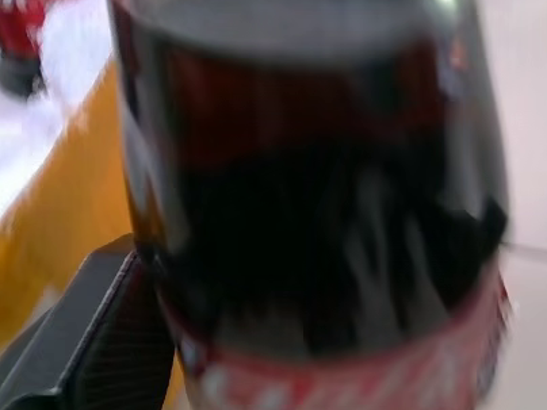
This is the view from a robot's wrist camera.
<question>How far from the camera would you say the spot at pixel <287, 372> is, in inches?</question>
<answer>2.4 inches.</answer>
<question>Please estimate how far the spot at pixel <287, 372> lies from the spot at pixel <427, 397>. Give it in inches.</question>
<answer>0.8 inches.</answer>
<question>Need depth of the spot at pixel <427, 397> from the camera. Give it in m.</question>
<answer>0.069 meters.</answer>
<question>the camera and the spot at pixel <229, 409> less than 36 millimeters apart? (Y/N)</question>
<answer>N.</answer>
